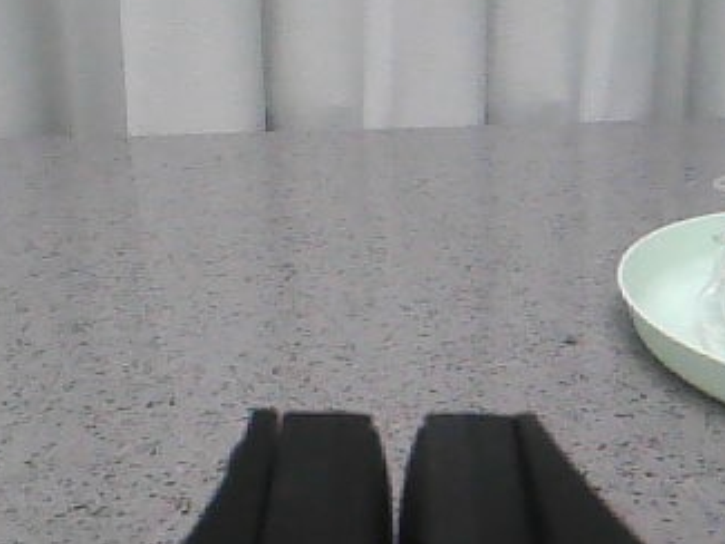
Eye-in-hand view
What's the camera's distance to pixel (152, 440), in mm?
339 mm
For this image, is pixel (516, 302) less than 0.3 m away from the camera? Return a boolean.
False
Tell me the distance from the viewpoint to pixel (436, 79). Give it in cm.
71.2 cm
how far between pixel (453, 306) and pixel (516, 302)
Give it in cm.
2.5 cm
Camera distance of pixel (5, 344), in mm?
411 mm
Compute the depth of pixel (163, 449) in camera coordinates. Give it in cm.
33.2 cm
